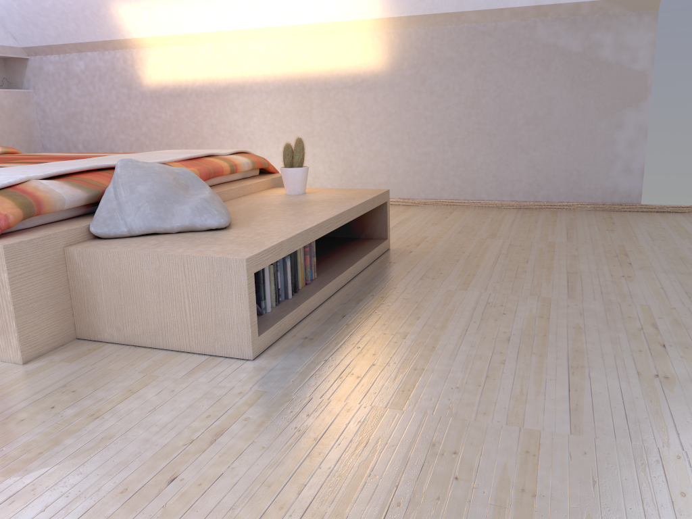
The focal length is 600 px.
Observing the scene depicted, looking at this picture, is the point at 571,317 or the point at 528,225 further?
the point at 528,225

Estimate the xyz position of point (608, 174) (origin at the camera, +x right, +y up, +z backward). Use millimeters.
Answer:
(1730, 563, -3949)

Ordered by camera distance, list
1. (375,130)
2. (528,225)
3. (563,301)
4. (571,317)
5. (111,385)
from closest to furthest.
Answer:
(111,385)
(571,317)
(563,301)
(528,225)
(375,130)

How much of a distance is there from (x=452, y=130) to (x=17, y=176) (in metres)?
2.97

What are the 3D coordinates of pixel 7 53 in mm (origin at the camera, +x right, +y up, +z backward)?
(-2875, 1752, -5084)

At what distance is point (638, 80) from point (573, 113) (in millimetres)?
416

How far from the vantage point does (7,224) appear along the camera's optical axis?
1773 mm

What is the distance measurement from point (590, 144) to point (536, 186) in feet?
1.42

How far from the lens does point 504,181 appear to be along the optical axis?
418 cm

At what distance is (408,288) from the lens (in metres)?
2.40

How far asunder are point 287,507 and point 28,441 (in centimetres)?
65

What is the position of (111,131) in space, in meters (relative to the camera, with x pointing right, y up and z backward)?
(-2.02, 1.11, -5.18)

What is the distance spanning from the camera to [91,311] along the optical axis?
1899mm

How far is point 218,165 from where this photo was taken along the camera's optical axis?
2.88 m

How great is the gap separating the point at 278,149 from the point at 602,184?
2.38 m

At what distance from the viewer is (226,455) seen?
4.13ft

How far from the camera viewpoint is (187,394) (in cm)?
154

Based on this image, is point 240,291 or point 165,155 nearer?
point 240,291

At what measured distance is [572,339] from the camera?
6.00 feet

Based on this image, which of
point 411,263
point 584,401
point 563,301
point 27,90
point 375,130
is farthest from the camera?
point 27,90

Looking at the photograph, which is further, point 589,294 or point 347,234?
point 347,234

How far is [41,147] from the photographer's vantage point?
215 inches

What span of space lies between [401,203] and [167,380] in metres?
3.05
